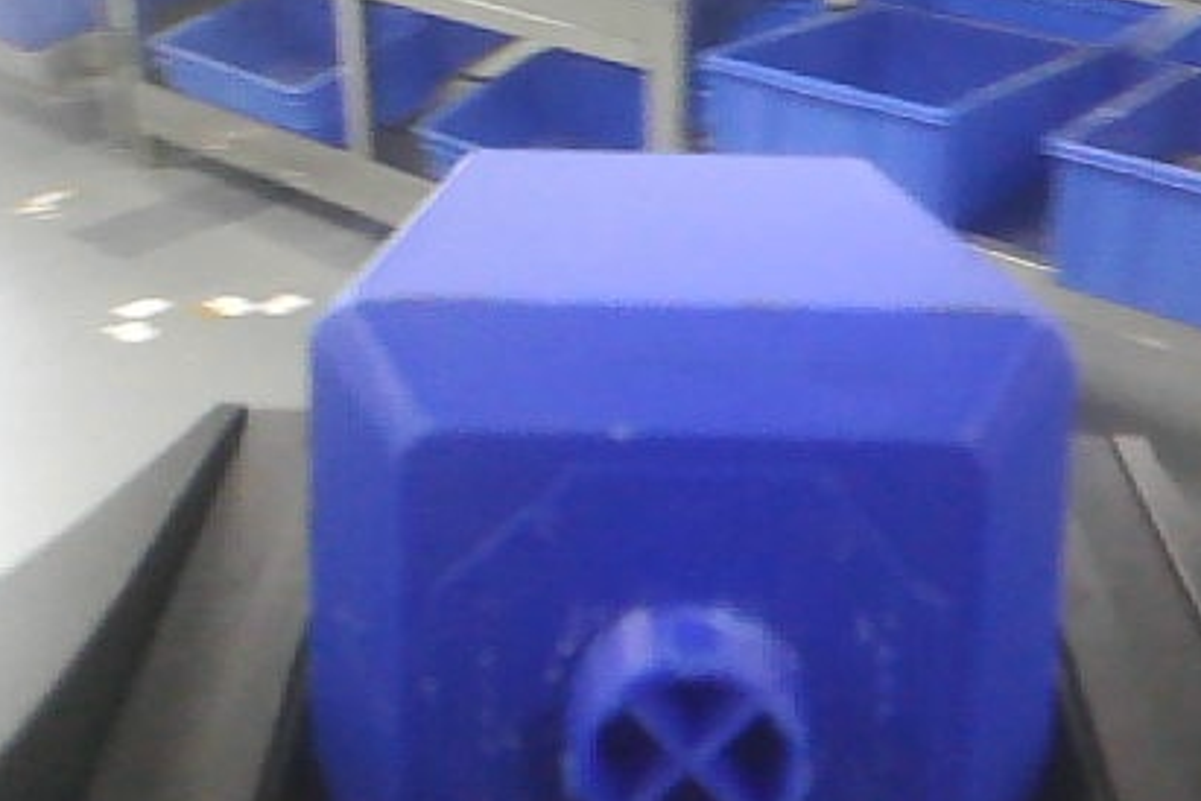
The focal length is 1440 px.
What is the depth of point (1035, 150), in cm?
183.1
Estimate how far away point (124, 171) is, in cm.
272.0
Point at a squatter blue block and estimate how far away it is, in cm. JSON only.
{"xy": [685, 393], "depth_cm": 8.0}
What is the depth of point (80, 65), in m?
2.764
